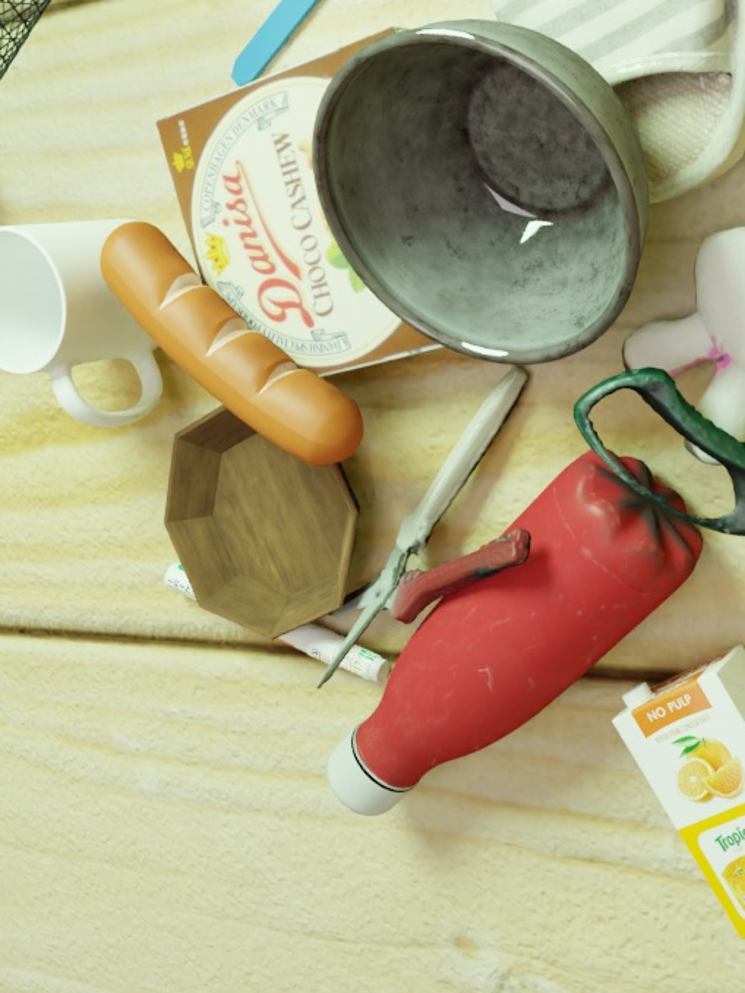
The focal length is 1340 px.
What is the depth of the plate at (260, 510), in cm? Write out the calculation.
Opposite edges: (228, 411), (228, 620)
True span across the view ≈ 11.2 cm
Span in the image = 620 − 411 = 209 px
Depth = focal length × true span ÷ span in the image = 1340 × 11.2 ÷ 209 = 71.8 cm
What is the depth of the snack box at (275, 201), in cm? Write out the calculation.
Opposite edges: (277, 73), (352, 369)
True span across the view ≈ 14.9 cm
Span in the image = √((352 − 277)² + (369 − 73)²) = 305 px
Depth = focal length × true span ÷ span in the image = 1340 × 14.9 ÷ 305 = 65.5 cm
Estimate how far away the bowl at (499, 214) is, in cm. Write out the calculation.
Opposite edges: (486, 20), (486, 360)
True span across the view ≈ 13.9 cm
Span in the image = 360 − 20 = 340 px
Depth = focal length × true span ÷ span in the image = 1340 × 13.9 ÷ 340 = 54.8 cm
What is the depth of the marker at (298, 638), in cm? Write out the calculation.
Opposite edges: (163, 576), (389, 672)
True span across the view ≈ 13.6 cm
Span in the image = √((389 − 163)² + (672 − 576)²) = 246 px
Depth = focal length × true span ÷ span in the image = 1340 × 13.6 ÷ 246 = 74.1 cm
